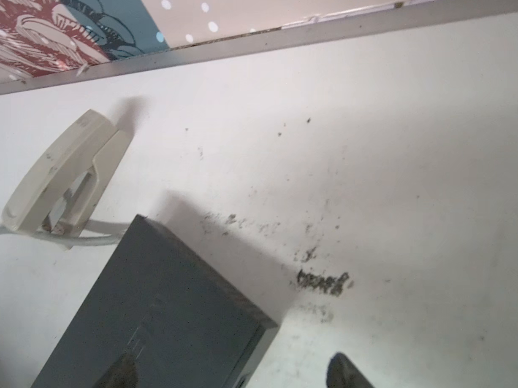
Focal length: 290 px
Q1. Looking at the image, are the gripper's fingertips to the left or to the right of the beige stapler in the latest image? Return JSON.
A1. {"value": "right"}

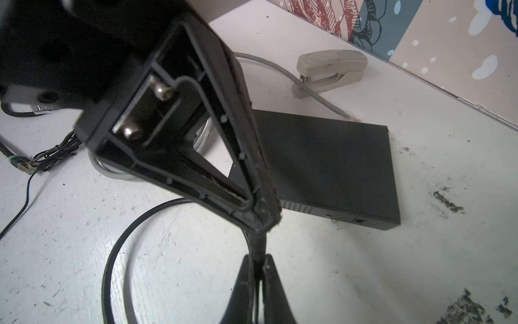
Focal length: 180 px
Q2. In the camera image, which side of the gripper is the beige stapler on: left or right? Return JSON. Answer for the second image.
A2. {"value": "right"}

